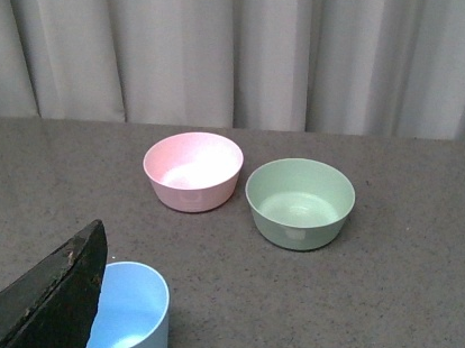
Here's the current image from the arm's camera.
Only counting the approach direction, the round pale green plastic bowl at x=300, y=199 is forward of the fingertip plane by 349 mm.
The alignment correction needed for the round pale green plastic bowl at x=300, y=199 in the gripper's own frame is 58 mm right and 269 mm down.
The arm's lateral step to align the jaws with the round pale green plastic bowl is 58 mm right.
